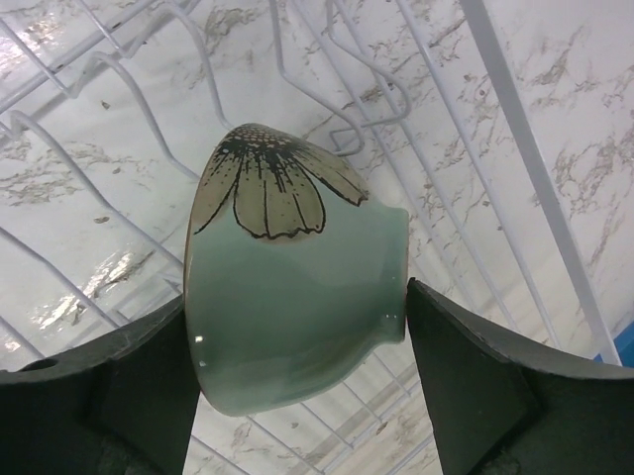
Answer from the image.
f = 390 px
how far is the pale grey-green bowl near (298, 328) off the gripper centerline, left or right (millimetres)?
3mm left
